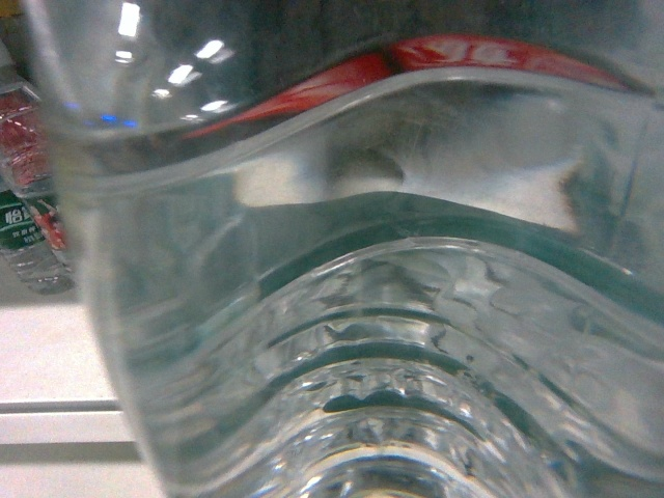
Input: Does point (x=45, y=300) fall at a range of less than 34 cm from the camera? (yes/no)
Output: No.
